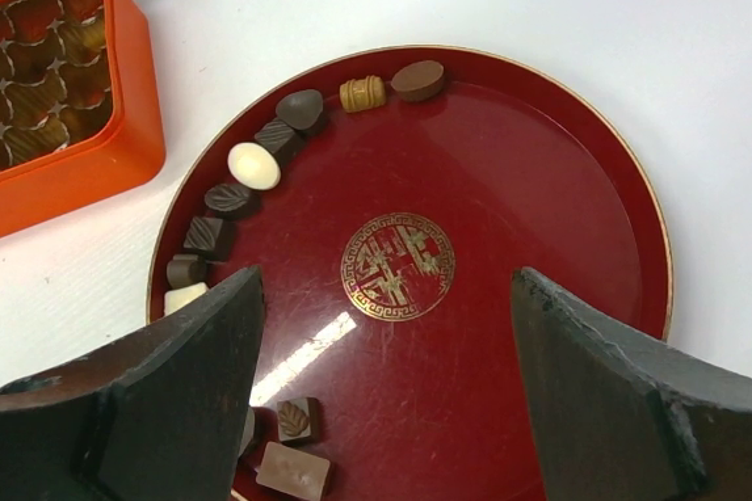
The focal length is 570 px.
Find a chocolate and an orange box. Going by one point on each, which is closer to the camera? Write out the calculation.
Chocolate: at (294, 471), depth ~ 29.1 cm
Orange box: at (20, 71), depth ~ 43.1 cm
Compare the depths: 29.1 < 43.1
Answer: chocolate
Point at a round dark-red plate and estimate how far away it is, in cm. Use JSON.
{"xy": [461, 186], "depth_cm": 36.1}
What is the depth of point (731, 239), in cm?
32.2
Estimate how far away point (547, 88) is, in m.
0.360
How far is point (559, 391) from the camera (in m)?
0.105
